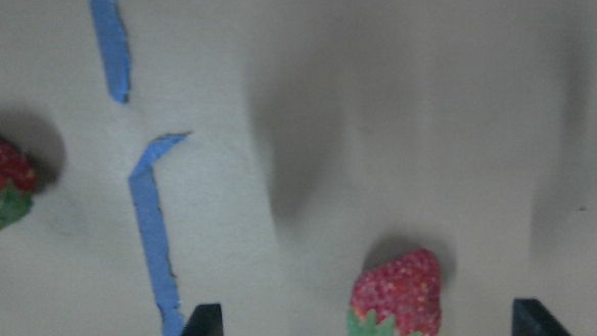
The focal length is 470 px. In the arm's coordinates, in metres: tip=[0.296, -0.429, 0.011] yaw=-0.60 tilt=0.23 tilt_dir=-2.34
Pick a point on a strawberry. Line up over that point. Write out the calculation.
Strawberry: pixel (394, 316)
Going straight down, the gripper lands at: (364, 312)
Error right in the image ≈ 0.009 m
Error up in the image ≈ 0.006 m
Image right, in the arm's axes = (cos(yaw), sin(yaw)) = (cos(-0.60), sin(-0.60)) = (0.825, -0.565)
Image up, in the arm's axes = (-sin(yaw), cos(yaw)) = (0.565, 0.825)
Move = error right × image right + error up × image up = 0.009 × (0.825, -0.565) + 0.006 × (0.565, 0.825) = (0.011, 0.000) m
Goal = tip + move = (0.296, -0.429) + (0.011, 0.000) = (0.307, -0.429) m
Distance to move = √(0.011² + 0.000²) = 0.011 m
Lined up already (within 0.02 m)? 0.011 < 0.02, so yes
